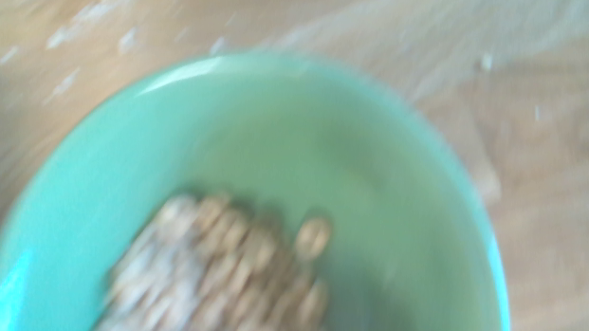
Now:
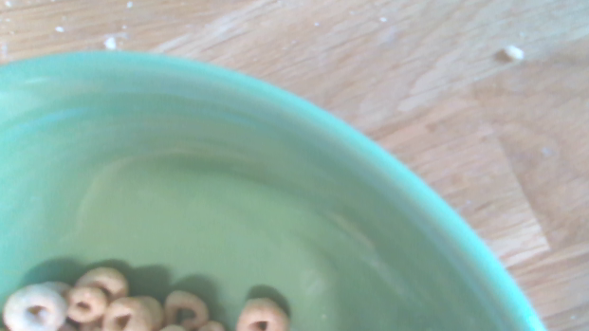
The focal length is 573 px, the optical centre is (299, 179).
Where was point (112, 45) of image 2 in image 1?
[214, 51]
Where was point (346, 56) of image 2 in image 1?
[375, 62]
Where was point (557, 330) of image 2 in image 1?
[504, 243]
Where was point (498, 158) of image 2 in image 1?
[472, 133]
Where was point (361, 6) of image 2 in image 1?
[386, 28]
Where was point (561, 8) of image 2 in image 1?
[518, 36]
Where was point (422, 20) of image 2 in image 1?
[427, 40]
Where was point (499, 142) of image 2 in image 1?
[473, 123]
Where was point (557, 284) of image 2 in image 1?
[506, 214]
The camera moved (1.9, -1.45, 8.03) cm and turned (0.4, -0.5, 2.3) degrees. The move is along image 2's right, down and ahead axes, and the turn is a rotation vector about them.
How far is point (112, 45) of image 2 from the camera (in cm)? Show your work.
Match in image 1: (214, 51)
Lens distortion: small
Without the rotation = (214, 51) rotated by (-0.4, 0.5, -2.3) degrees = (214, 59)
Parallax in x = 214 - 112 = 102 px
Pixels from centre = 214 - 299 = -85 px
Depth = (focal length * move right - pixels from centre * move ahead) / parallax = (573 * 1.9 - (-85) * 8.03) / 102 = (1088.7 - (-682.55)) / 102 = 1771.25 / 102 = 17.4 cm
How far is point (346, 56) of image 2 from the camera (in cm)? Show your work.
Match in image 1: (375, 62)
Lens distortion: small
Without the rotation = (375, 62) rotated by (-0.4, 0.5, -2.3) degrees = (375, 63)
Parallax in x = 375 - 346 = 29 px
Pixels from centre = 375 - 299 = 76 px
Depth = (focal length * move right - pixels from centre * move ahead) / parallax = (573 * 1.9 - 76 * 8.03) / 29 = (1088.7 - 610.28) / 29 = 478.42 / 29 = 16.5 cm
